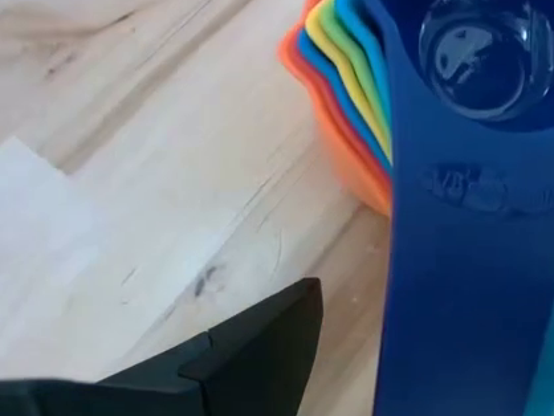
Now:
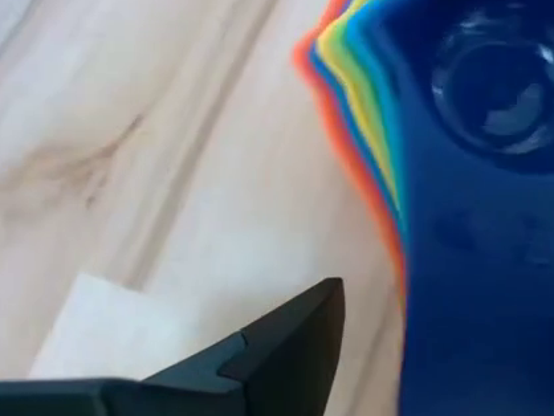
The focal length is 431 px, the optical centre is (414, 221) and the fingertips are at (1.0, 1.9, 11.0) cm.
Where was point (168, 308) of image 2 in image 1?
[91, 199]
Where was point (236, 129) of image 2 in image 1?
[222, 55]
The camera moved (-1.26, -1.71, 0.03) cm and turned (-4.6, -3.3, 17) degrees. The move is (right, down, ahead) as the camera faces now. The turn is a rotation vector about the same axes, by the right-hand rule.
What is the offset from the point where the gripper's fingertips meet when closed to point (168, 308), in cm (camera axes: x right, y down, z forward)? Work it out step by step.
Same point in image 1: (91, 199)
Lens distortion: small
Without the rotation = (91, 199) rotated by (4.6, 3.3, -17) degrees = (131, 254)
Shift in y = 254 - 308 = -54 px
Pixels from centre = 254 - 221 = 33 px
Depth = (focal length * move down - pixels from centre * move ahead) / shift = (431 * (-1.71) - 33 * 0.03) / (-54) = (-737.01 - 0.99) / (-54) = -738 / (-54) = 13.7 cm
Right of the camera = (x - centre x) * depth / focal length = (168 - 414) * 13.7 / 431 = -7.8 cm
Down from the camera = (y - centre y) * depth / focal length = (308 - 221) * 13.7 / 431 = 2.8 cm
Offset = (right, down, depth) - fingertips = (-7.8, 2.8, 13.7) - (1.0, 1.9, 11.0) = (-8.8, 0.9, 2.7) cm
Is that point where the fingertips would close? no
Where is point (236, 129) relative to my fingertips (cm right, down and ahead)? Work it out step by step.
Same point in image 1: (222, 55)
Lens distortion: small
Without the rotation = (222, 55) rotated by (4.6, 3.3, -17) degrees = (201, 80)
Shift in y = 80 - 129 = -49 px
Pixels from centre = 80 - 221 = -141 px
Depth = (focal length * move down - pixels from centre * move ahead) / shift = (431 * (-1.71) - (-141) * 0.03) / (-49) = (-737.01 - (-4.23)) / (-49) = -732.78 / (-49) = 15.0 cm
Right of the camera = (x - centre x) * depth / focal length = (236 - 414) * 15.0 / 431 = -6.2 cm
Down from the camera = (y - centre y) * depth / focal length = (129 - 221) * 15.0 / 431 = -3.2 cm
Offset = (right, down, depth) - fingertips = (-6.2, -3.2, 15.0) - (1.0, 1.9, 11.0) = (-7.2, -5.1, 4.0) cm
Is that point where the fingertips would close? no
